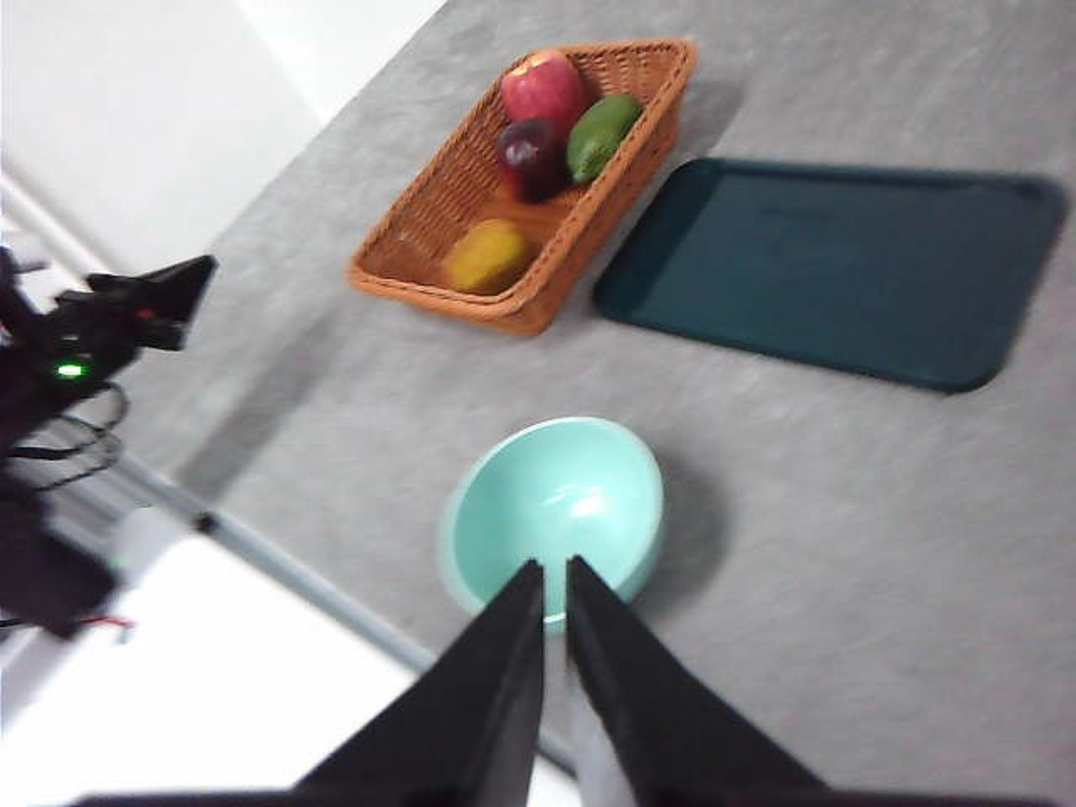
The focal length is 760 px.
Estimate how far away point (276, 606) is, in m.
0.504
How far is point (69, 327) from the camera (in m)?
0.495
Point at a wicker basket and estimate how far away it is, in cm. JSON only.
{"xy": [458, 192], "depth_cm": 65.5}
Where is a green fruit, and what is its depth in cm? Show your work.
Location: (596, 135)
Endpoints: (572, 172), (625, 94)
Span in the image = sqrt((625 - 572)^2 + (172 - 94)^2) = 94 px
Actual span: about 7.3 cm
Depth = focal length * actual span / span in the image = 760 * 7.3 / 94 = 59.0 cm
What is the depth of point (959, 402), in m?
0.405
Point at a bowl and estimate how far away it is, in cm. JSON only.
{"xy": [569, 488], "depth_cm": 44.9}
